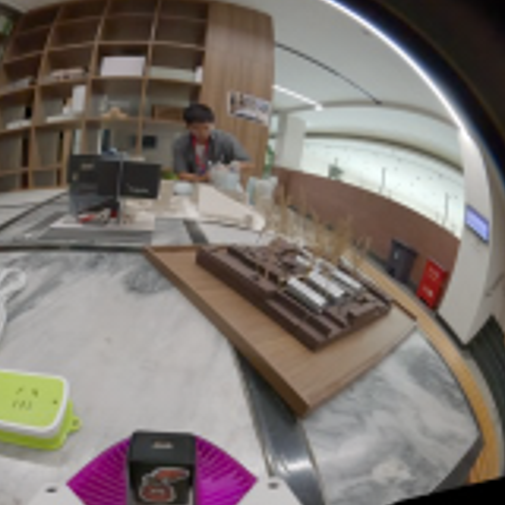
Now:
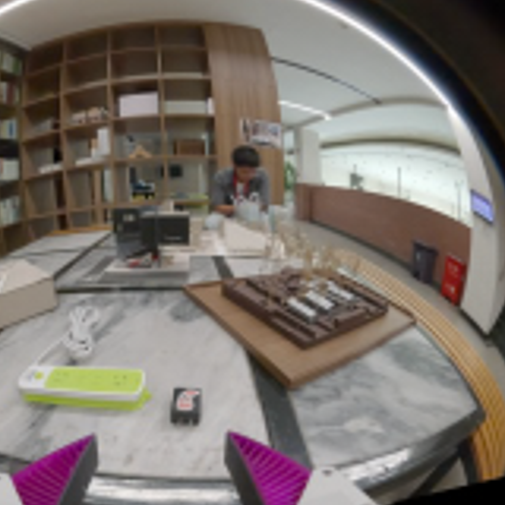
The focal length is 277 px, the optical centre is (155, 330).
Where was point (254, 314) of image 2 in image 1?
[241, 293]
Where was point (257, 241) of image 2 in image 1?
[235, 209]
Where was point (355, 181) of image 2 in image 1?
[334, 173]
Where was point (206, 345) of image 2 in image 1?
[174, 334]
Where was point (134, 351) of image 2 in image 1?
[63, 338]
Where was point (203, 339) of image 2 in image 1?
[170, 324]
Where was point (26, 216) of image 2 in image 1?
out of view
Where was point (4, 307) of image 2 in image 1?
out of view
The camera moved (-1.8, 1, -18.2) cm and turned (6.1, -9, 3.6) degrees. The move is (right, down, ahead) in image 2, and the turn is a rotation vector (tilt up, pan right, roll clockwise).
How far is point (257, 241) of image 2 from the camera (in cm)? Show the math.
Match in image 1: (235, 209)
Lens distortion: too large to triangulate
Estimated depth ≈ 115.6 cm
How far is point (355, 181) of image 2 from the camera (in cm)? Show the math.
Match in image 1: (334, 173)
Lens distortion: too large to triangulate
Estimated depth ≈ 465.2 cm
